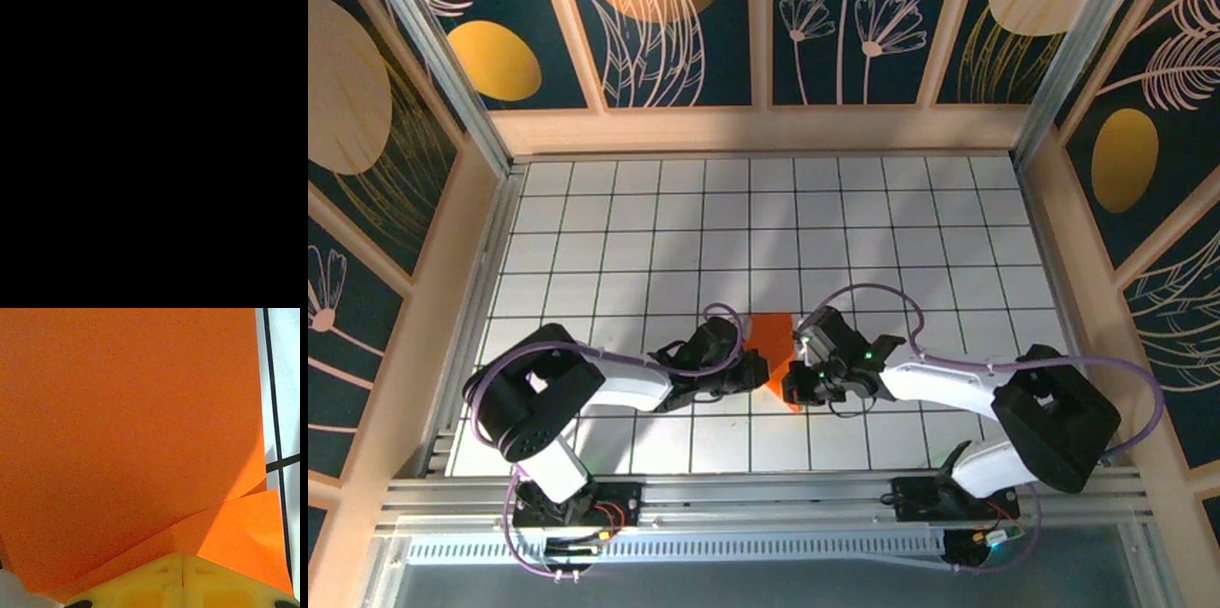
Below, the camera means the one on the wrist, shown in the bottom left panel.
How far away does the spot at pixel column 108, row 455 sit from the point where this was shot?
Answer: around 3.1 inches
What is the distance between the spot at pixel column 250, row 425 and the paper at column 110, row 417, measured point to point?
Answer: around 2.4 inches
Give the depth of the paper at column 110, row 417 relative to the camera.
Answer: around 3.2 inches
What's the camera-distance offset of the spot at pixel column 179, row 392 beyond the spot at pixel column 23, row 358?
Answer: around 1.0 inches
Tell me the distance from the viewpoint to the spot at pixel column 90, row 313.
Answer: around 3.1 inches
